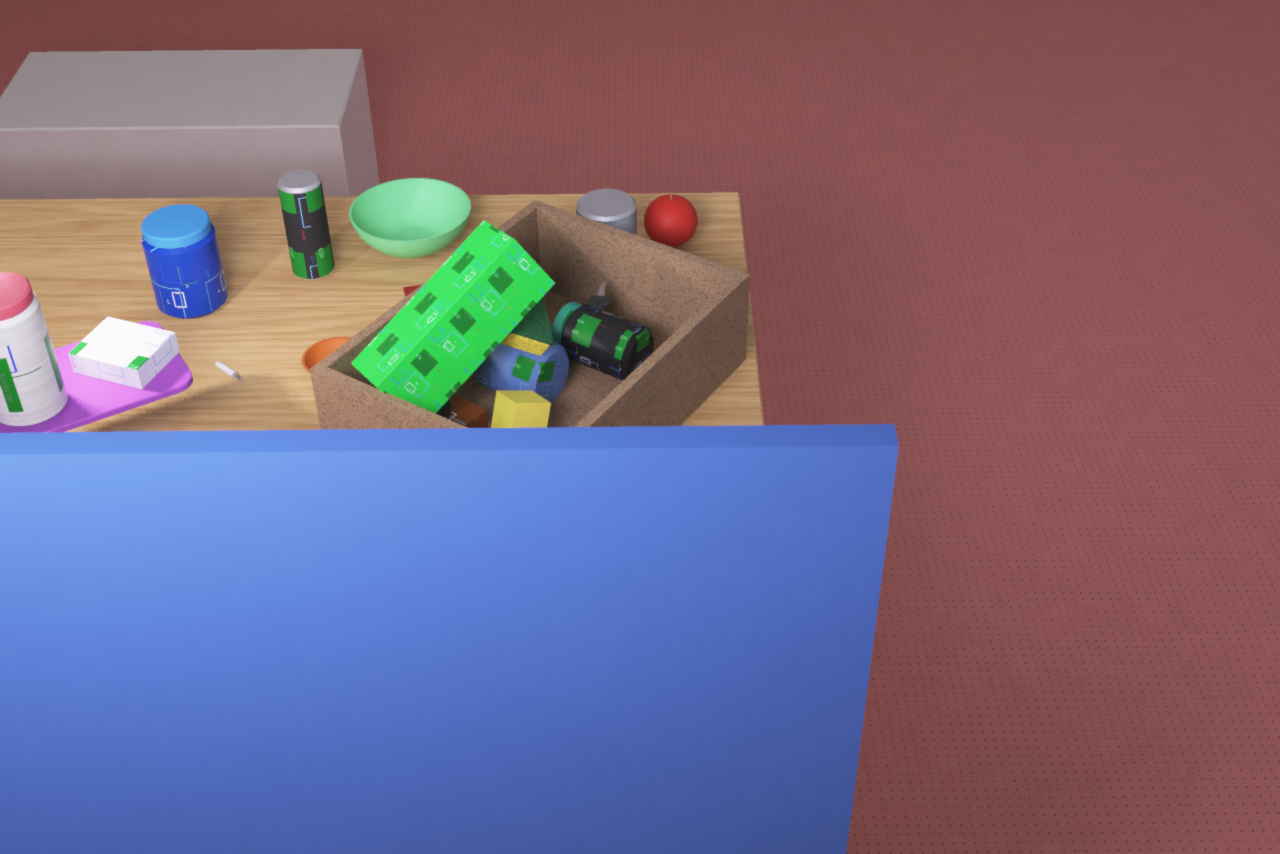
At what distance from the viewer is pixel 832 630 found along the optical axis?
100.5cm

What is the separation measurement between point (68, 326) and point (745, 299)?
82.6cm

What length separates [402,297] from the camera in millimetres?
1943

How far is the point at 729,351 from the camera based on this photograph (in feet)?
5.860

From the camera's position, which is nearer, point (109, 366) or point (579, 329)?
point (109, 366)

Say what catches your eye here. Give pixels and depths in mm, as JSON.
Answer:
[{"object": "bowl", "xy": [410, 216], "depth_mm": 2070}, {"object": "jar", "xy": [602, 339], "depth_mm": 1766}]

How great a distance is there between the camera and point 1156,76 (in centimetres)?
393.5

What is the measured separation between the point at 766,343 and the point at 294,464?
2.214 m

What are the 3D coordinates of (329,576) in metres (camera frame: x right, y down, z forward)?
(-0.193, 0.093, 0.971)

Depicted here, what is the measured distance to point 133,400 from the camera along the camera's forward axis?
5.175 ft

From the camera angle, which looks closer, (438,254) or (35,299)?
(35,299)

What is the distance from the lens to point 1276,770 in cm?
225.9

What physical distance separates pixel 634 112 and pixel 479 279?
7.528 feet

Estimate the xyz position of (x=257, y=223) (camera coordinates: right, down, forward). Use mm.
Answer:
(-510, -271, 2079)

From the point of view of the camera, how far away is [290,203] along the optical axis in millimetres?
1898

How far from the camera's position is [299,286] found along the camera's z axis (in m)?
1.963

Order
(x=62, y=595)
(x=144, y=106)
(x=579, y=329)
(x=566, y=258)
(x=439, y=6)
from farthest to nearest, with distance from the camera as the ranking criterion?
(x=439, y=6) > (x=144, y=106) > (x=566, y=258) > (x=579, y=329) > (x=62, y=595)

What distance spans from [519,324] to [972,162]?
7.169 feet
